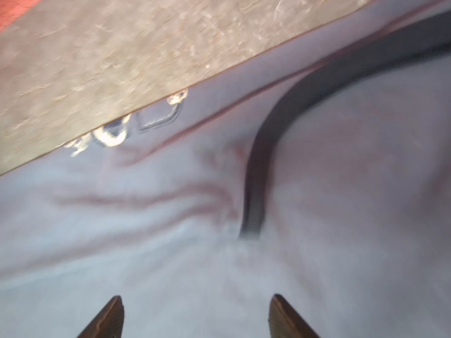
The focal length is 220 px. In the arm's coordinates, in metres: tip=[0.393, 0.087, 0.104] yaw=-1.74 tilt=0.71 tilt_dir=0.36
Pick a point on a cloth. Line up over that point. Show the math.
Cloth: at (377, 248)
Where the gripper would land: (234, 265)
Offset right in the image ≈ 0.096 m
Offset up in the image ≈ 0.016 m
Image right, in the arm's axes = (cos(yaw), sin(yaw)) = (cos(-1.74), sin(-1.74)) = (-0.168, -0.986)
Image up, in the arm's axes = (-sin(yaw), cos(yaw)) = (0.986, -0.168)
Move = offset right * image right + offset up * image up = 0.096 * (-0.168, -0.986) + 0.016 * (0.986, -0.168) = (0.000, -0.097) m
New position = tip + move = (0.393, 0.087) + (0.000, -0.097) = (0.393, -0.010) m
Length of the move = sqrt(0.000^2 + (-0.097)^2) = 0.097 m
Lined up already (within 0.02 m)? 0.097 >= 0.02, so no
